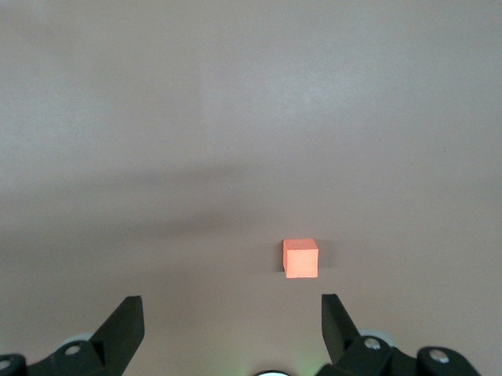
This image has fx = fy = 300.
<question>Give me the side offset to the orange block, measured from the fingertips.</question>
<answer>Right: 10.8 centimetres.</answer>
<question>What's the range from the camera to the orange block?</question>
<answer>59.4 centimetres.</answer>
